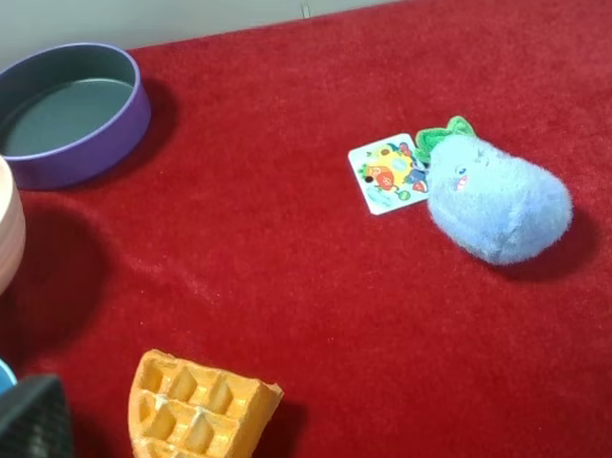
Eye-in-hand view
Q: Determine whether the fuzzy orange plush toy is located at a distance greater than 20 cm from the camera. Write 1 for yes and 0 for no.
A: I don't see a fuzzy orange plush toy.
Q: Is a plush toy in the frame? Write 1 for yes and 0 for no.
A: 1
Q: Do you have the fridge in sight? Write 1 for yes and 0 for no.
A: 0
